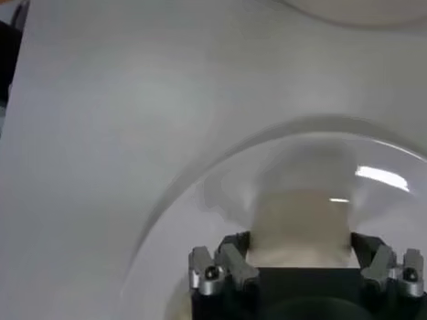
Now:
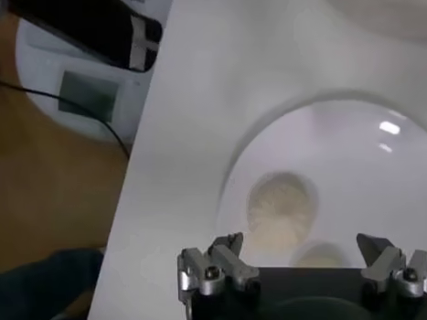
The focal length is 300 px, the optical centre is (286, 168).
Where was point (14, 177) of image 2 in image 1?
out of view
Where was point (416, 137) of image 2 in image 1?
[422, 175]
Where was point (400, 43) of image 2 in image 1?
[372, 37]
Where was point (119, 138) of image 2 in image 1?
hidden
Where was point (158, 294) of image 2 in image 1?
out of view
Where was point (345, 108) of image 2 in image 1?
[301, 147]
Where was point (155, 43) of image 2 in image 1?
hidden
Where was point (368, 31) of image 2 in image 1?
[323, 26]
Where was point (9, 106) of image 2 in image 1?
out of view
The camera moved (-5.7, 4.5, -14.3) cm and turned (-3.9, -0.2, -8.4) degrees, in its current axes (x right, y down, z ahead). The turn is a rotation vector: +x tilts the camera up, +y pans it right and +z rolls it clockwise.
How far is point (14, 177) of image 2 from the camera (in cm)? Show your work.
Match in image 1: out of view, so can't triangulate
Depth ≈ 106.4 cm
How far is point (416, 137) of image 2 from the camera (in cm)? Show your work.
Match in image 1: (422, 175)
Lens distortion: small
Without the rotation = (422, 175) rotated by (3.9, 0.2, 8.4) degrees = (422, 175)
Parallax in y = 175 − 137 = 38 px
Pixels from centre = 175 − 168 = 7 px
Depth = (focal length × move down − pixels from centre × move ahead) ÷ parallax = (300 × 4.5 − 7 × (-14.3)) ÷ 38 = (1350 − (-100.1)) ÷ 38 = 1450.1 ÷ 38 = 38.2 cm
